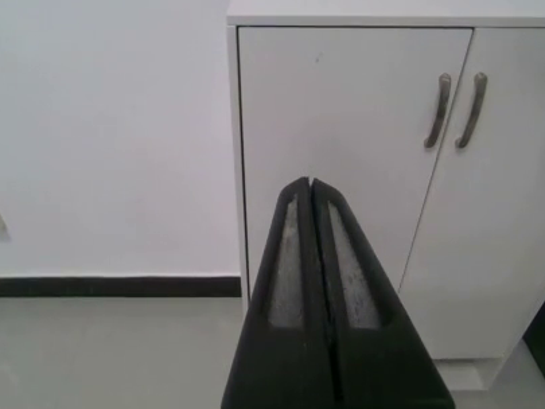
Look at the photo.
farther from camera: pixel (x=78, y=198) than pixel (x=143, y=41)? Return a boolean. True
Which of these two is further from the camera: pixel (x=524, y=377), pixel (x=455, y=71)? Pixel (x=524, y=377)
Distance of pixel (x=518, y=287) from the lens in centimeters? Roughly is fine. 62 cm
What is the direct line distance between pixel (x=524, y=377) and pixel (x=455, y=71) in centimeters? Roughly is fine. 69 cm
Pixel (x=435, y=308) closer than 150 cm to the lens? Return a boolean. True
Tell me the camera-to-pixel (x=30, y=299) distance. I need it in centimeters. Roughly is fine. 95 cm
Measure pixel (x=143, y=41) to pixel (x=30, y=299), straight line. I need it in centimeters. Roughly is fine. 64 cm
